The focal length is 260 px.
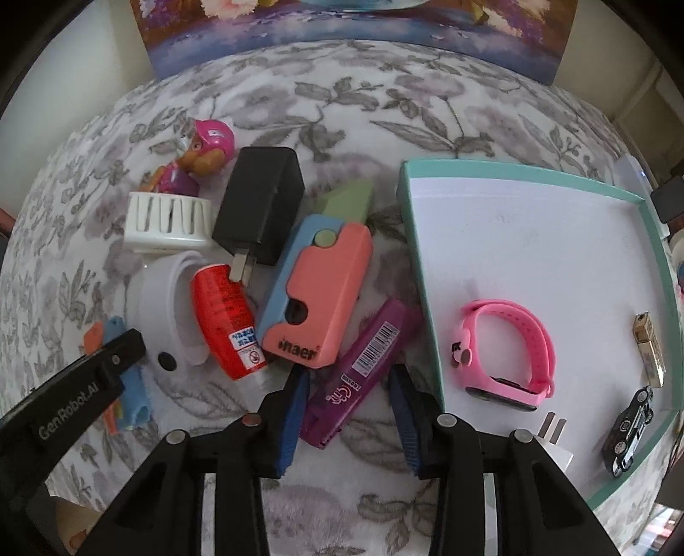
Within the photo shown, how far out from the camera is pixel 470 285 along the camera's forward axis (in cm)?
13.1

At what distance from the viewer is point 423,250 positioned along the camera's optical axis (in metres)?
0.136

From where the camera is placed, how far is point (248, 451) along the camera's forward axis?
6.4 cm

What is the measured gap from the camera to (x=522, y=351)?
0.401 ft

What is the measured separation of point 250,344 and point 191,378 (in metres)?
0.053

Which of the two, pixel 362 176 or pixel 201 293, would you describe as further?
pixel 362 176

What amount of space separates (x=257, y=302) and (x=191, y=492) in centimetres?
9.9

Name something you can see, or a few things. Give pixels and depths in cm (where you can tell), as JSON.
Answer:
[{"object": "teal tray", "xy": [428, 274]}, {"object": "purple stapler", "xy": [359, 372], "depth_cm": 11.6}]

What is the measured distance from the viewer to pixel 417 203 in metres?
0.142

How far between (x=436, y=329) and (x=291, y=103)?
20.5 cm

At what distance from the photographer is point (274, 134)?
0.160 metres

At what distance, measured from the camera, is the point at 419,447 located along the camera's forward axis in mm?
67

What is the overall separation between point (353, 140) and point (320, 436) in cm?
18.1

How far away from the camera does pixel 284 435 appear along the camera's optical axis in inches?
2.92

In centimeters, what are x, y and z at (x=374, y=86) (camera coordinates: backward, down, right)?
(-17.4, -19.0, 2.4)

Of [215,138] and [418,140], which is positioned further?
[418,140]

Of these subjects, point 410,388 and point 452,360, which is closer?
point 410,388

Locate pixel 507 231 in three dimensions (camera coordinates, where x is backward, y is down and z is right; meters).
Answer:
(-0.138, -0.044, 0.100)
